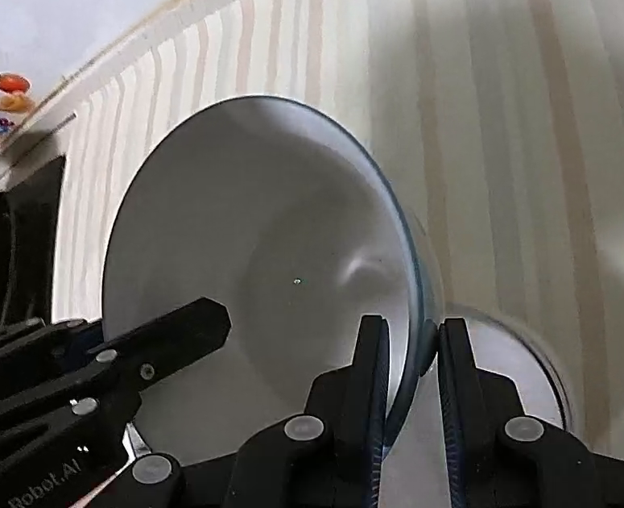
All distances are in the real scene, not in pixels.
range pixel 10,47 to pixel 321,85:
43.7 centimetres
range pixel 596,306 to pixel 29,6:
58.7 centimetres
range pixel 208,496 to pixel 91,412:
5.6 centimetres
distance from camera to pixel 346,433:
8.1 centimetres
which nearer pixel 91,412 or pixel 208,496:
pixel 208,496
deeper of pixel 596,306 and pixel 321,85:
pixel 321,85
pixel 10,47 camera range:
50.4 centimetres
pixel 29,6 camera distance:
43.4 centimetres
